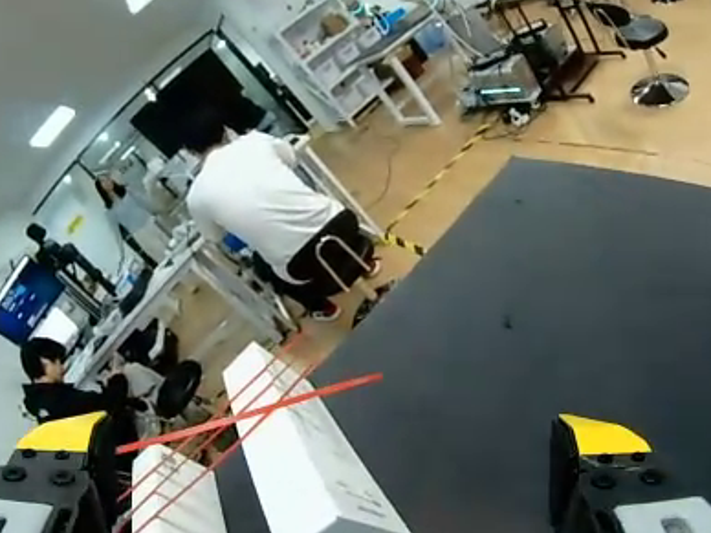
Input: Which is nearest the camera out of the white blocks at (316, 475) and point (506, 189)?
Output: The white blocks at (316, 475)
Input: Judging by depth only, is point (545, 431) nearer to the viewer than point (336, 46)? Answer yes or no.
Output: Yes
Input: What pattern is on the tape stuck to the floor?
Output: Yellow and black stripes
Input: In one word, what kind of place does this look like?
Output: Laboratory
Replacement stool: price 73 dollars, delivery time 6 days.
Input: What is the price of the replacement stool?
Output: The replacement stool costs 73 dollars.
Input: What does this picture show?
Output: A tilted view past two yellow-tipped gripper jaws shows a dark tabletop, white blocks with red strands across them, and people working in a room behind.
